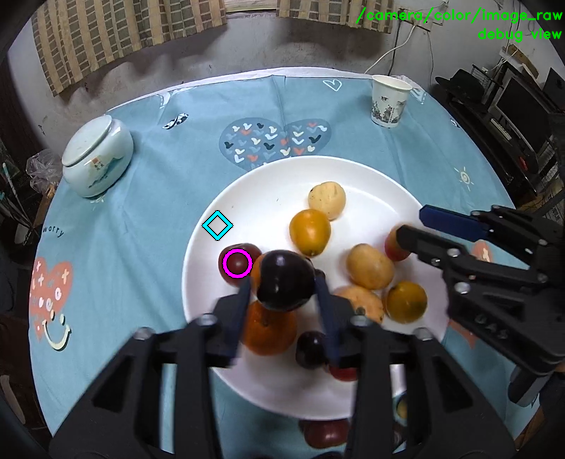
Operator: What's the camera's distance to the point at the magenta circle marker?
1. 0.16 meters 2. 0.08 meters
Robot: 1. 0.16 meters
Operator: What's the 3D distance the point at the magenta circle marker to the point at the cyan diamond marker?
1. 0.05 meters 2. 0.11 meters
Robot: 1. 0.05 meters
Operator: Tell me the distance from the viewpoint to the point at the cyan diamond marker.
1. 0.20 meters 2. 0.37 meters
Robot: 1. 0.20 meters
